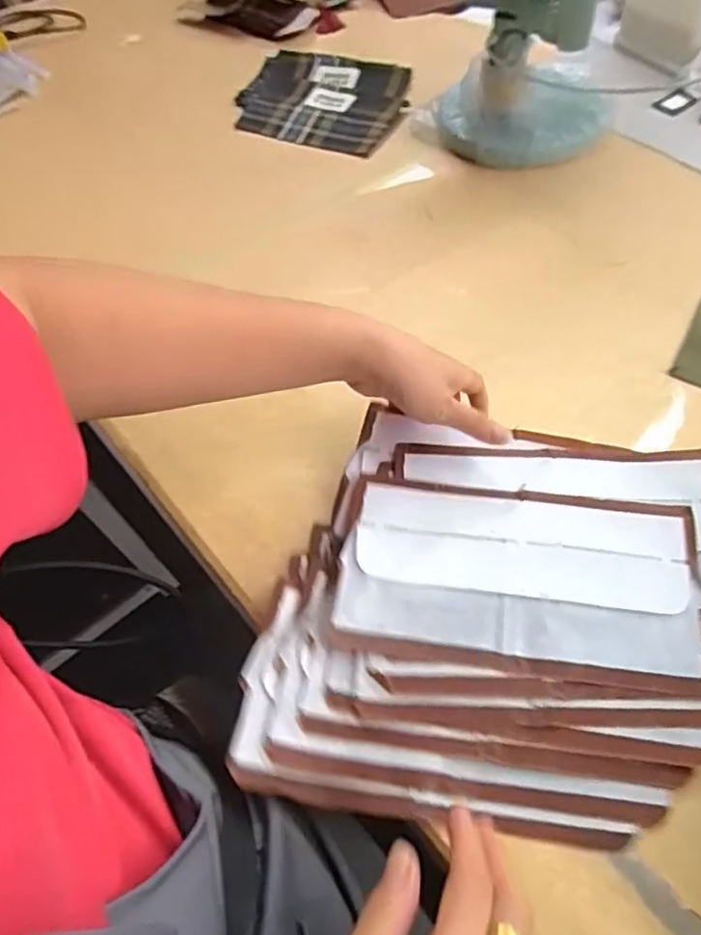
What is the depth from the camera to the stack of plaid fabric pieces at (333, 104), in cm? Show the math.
Opposite edges: (238, 93), (402, 118)
Real span across the view: about 22.8 cm
Span in pixels = sqrt((402 - 238)^2 + (118 - 93)^2) = 166 px
Focal length: about 610 px
Depth = focal length * real span / span in pixels = 610 * 22.8 / 166 = 83.8 cm
